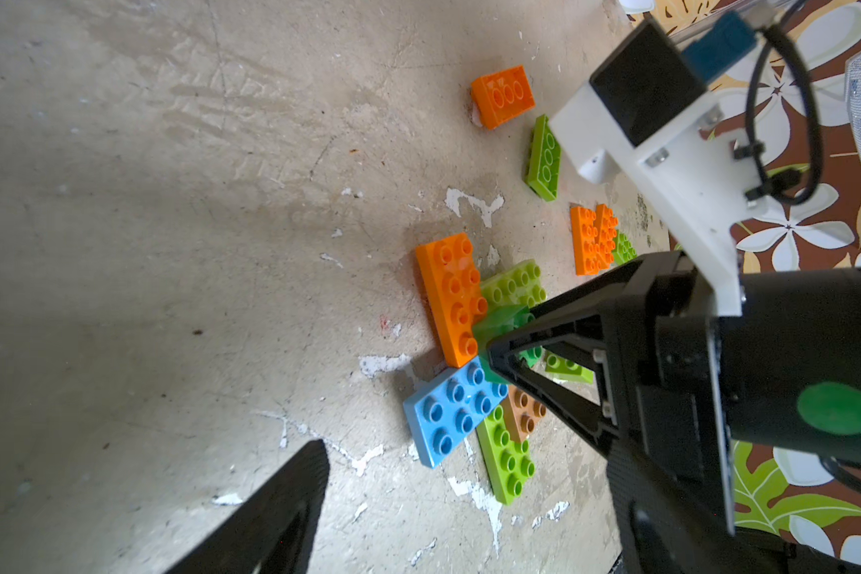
Width of the orange brick at <449, 273> please.
Answer:
3.1cm
Length of the orange brick at <449, 273>?
A) 12.9cm
B) 3.1cm
C) 6.4cm
D) 26.0cm
Answer:
C)
